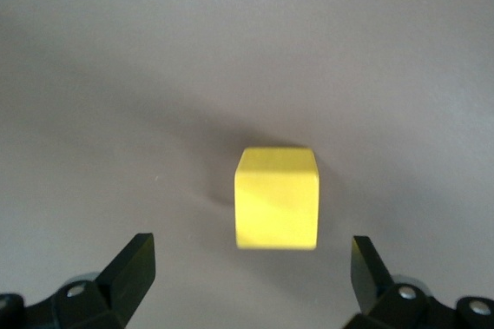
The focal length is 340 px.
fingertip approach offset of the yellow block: 3 cm
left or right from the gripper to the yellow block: Right
